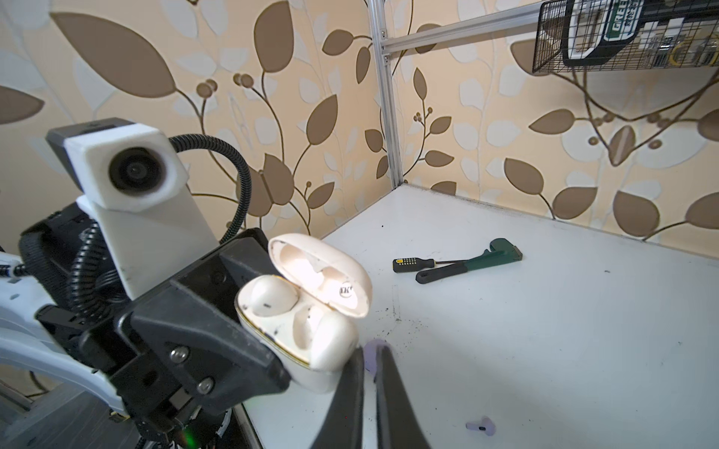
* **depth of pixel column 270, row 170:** 0.652 m
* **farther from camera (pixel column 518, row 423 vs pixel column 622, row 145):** pixel column 622, row 145
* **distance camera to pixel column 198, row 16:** 0.482 m
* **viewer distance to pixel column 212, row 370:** 0.130 m
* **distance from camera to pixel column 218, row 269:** 0.150 m
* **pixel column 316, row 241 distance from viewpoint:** 0.111 m
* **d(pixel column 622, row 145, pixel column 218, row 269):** 0.708 m
